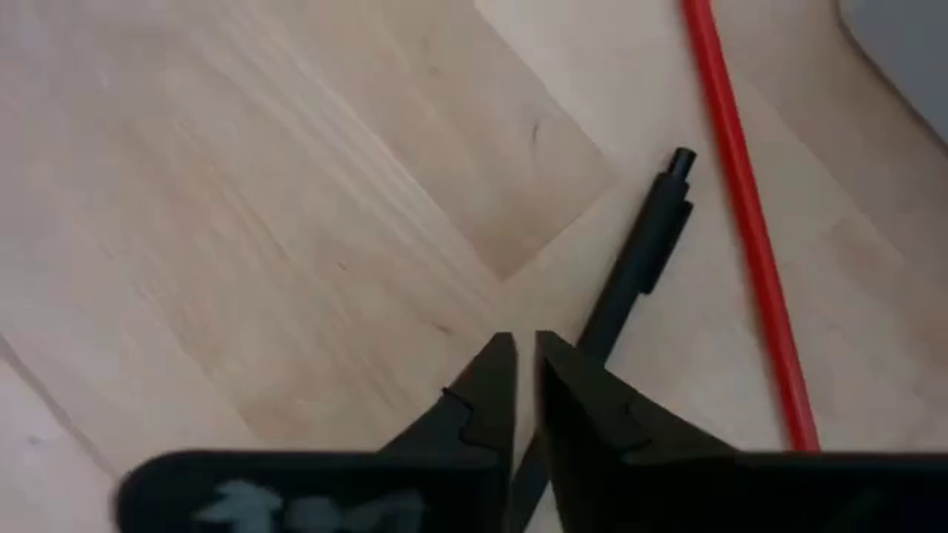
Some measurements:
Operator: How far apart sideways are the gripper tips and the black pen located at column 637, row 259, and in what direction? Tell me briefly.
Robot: That's 37mm to the right.
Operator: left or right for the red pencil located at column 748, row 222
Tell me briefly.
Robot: From what I can see, right.
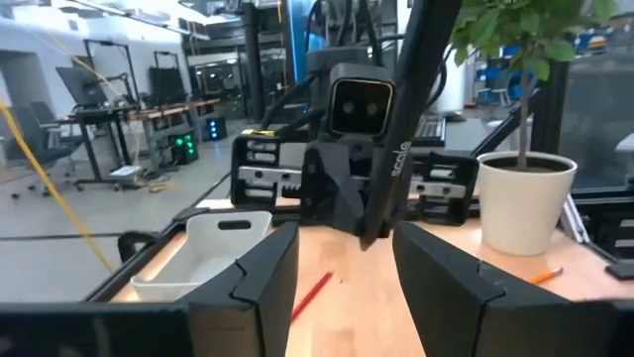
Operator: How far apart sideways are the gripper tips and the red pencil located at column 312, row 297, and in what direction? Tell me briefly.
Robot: That's 21mm to the left.
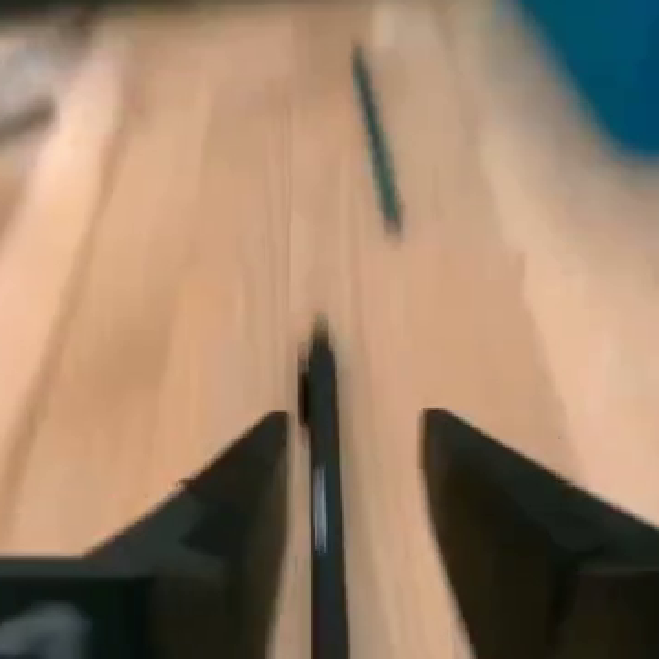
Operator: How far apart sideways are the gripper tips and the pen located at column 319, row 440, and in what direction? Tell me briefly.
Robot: That's 4mm to the left.
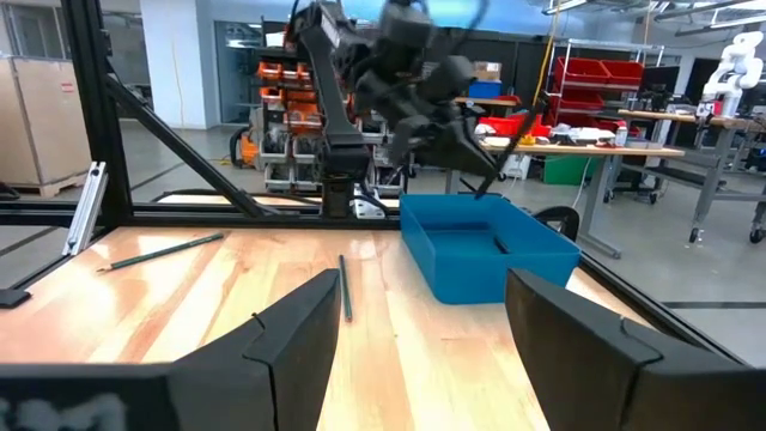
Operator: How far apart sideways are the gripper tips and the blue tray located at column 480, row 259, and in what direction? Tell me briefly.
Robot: That's 97mm to the right.
